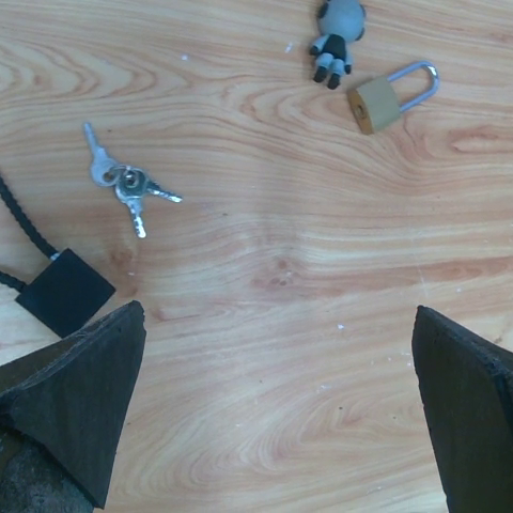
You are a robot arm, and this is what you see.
- What lateral offset do the fingertips have to make up to be aligned with the thin metal key? In cm, please. Return JSON. Count right as positive.
- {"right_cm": -8.3}
- How much further along its pointing direction must the tool tip go to reach the level of the thin metal key? In cm, please. Return JSON.
- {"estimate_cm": 10.2}
